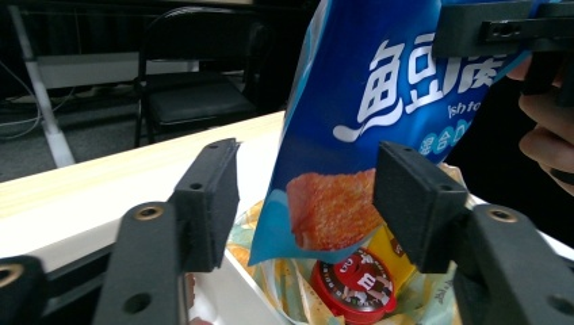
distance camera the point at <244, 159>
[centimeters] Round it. Looks like 46 cm.
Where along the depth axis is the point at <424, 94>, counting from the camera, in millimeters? The depth is 146 mm.
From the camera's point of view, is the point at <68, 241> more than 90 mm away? Yes
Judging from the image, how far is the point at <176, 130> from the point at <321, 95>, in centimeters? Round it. About 98 cm.
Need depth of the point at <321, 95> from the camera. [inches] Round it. Looks like 5 in.
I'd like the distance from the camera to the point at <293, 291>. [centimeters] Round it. Roughly 22 cm from the viewpoint.
